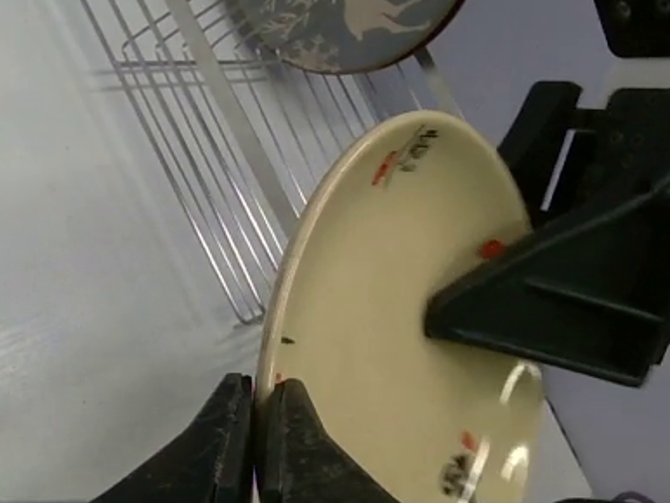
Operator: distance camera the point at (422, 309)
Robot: about 214 millimetres
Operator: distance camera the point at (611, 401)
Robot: about 758 millimetres
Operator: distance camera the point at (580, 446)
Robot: about 785 millimetres
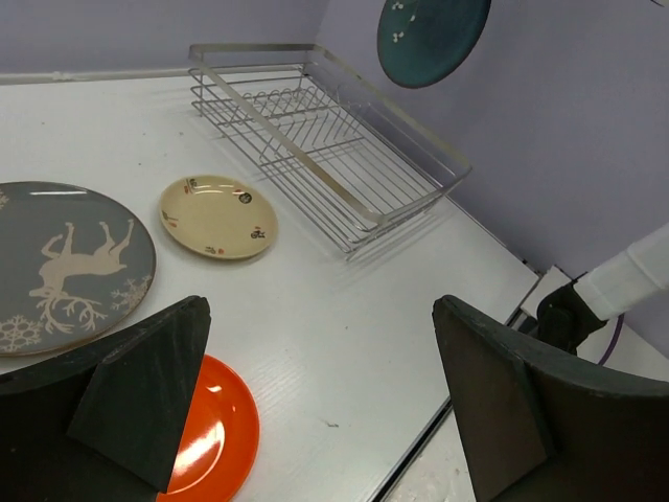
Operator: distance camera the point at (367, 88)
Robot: about 758 millimetres
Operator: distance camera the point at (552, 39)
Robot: about 678 millimetres
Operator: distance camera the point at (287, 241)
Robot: about 570 millimetres
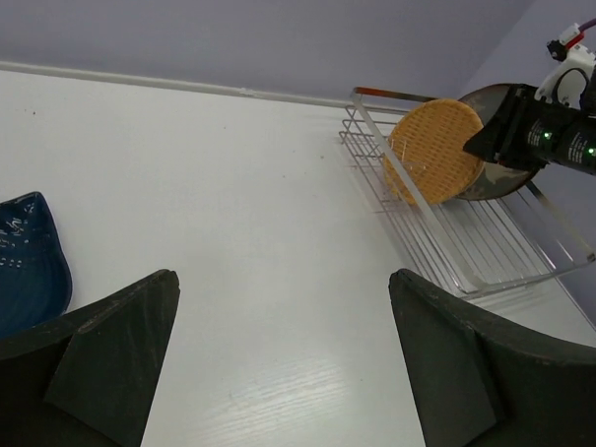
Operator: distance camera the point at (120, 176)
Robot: about 502 millimetres
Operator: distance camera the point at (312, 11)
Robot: about 667 millimetres
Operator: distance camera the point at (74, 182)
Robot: about 471 millimetres
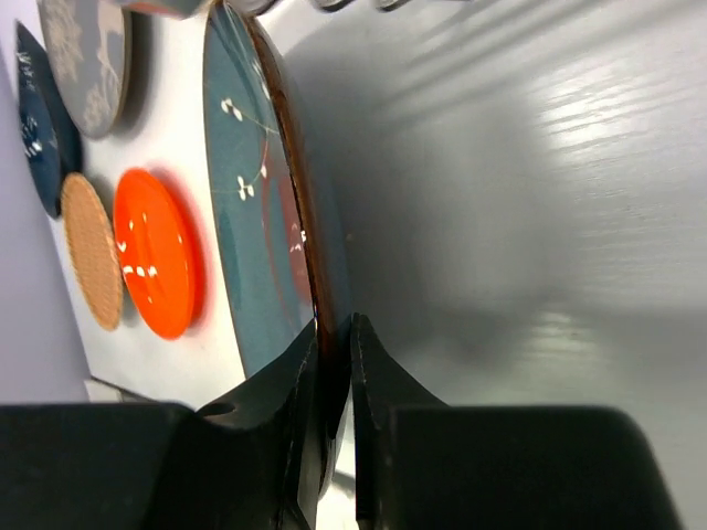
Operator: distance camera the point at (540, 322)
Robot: about 157 millimetres
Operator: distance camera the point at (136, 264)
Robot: about 419 millimetres
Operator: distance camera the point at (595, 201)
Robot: about 135 millimetres
